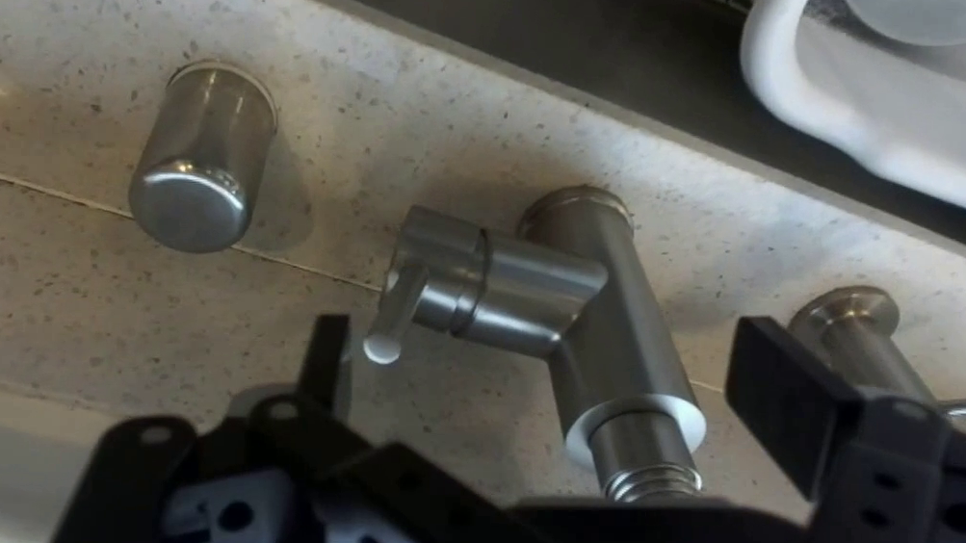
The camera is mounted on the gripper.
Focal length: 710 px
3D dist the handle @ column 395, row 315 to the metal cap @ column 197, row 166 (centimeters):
8.4
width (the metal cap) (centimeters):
4.1
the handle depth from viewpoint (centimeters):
22.0
